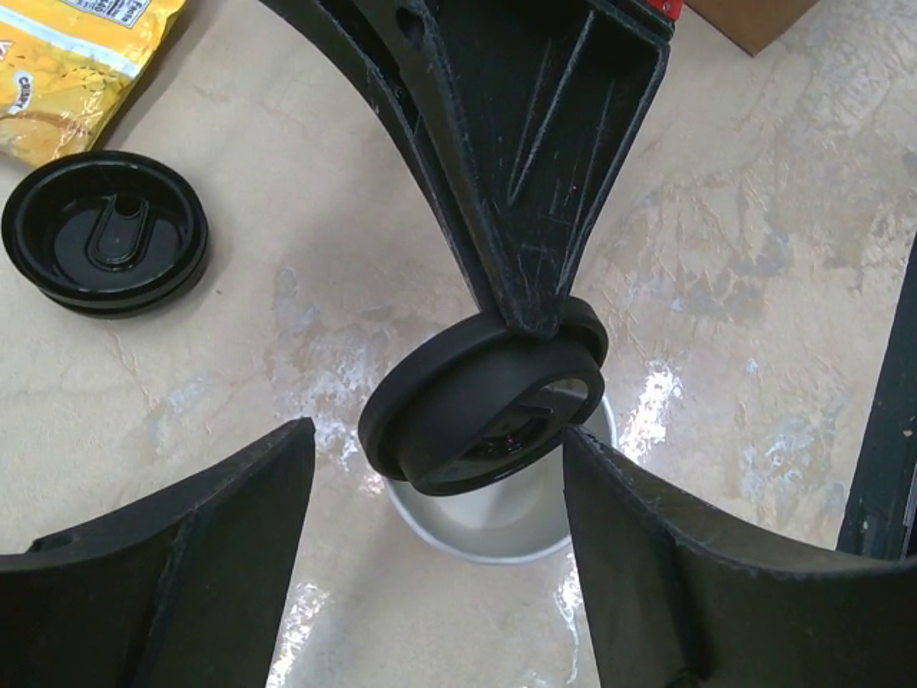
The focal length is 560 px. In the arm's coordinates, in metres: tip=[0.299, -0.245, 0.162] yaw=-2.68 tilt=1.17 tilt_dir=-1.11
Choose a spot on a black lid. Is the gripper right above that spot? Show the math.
Black lid: pixel (103, 228)
Spot straight below the gripper: (437, 442)
Error right in the picture ≈ -0.185 m
Error up in the picture ≈ 0.132 m
Picture right, in the arm's axes = (cos(yaw), sin(yaw)) = (cos(-2.68), sin(-2.68)) = (-0.895, -0.445)
Picture up, in the arm's axes = (-sin(yaw), cos(yaw)) = (0.445, -0.895)
Move = error right × picture right + error up × picture up = -0.185 × (-0.895, -0.445) + 0.132 × (0.445, -0.895) = (0.224, -0.036) m
Target = tip + move = (0.299, -0.245) + (0.224, -0.036) = (0.523, -0.281) m
Length of the move = √(0.224² + (-0.036)²) = 0.227 m
Lined up (within 0.02 m)? 0.227 ≥ 0.02, so no
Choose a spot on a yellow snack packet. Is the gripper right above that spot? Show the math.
Yellow snack packet: pixel (75, 56)
Spot straight below the gripper: (437, 442)
Error right in the picture ≈ -0.218 m
Error up in the picture ≈ 0.240 m
Picture right, in the arm's axes = (cos(yaw), sin(yaw)) = (cos(-2.68), sin(-2.68)) = (-0.895, -0.445)
Picture up, in the arm's axes = (-sin(yaw), cos(yaw)) = (0.445, -0.895)
Move = error right × picture right + error up × picture up = -0.218 × (-0.895, -0.445) + 0.240 × (0.445, -0.895) = (0.302, -0.118) m
Target = tip + move = (0.299, -0.245) + (0.302, -0.118) = (0.601, -0.363) m
Length of the move = √(0.302² + (-0.118)²) = 0.324 m
Lined up (within 0.02 m)? 0.324 ≥ 0.02, so no
